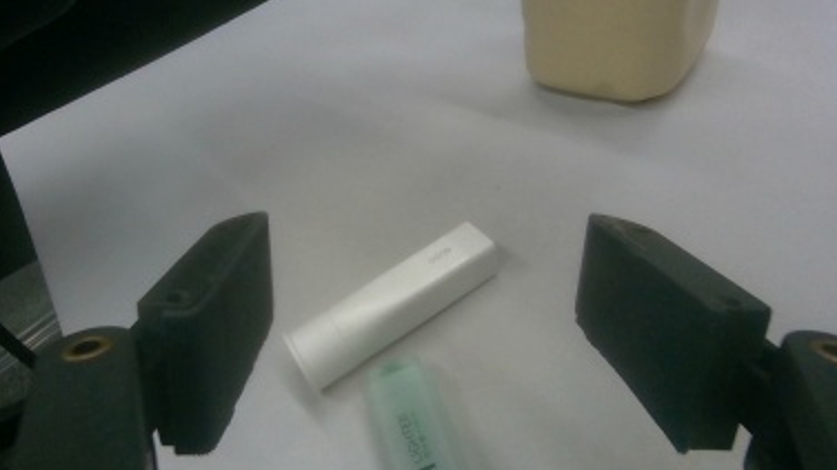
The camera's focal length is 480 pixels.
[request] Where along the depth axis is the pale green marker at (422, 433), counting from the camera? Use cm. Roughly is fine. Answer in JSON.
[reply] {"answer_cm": 15}
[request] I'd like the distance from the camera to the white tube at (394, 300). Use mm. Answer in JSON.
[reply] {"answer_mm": 182}
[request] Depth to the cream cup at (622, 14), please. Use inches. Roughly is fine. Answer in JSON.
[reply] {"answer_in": 9}
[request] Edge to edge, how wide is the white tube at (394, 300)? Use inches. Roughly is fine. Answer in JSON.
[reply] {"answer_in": 1}
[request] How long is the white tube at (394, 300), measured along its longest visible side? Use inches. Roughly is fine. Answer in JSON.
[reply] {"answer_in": 3}
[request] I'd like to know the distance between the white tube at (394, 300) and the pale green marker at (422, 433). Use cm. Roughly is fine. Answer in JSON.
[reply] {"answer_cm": 5}
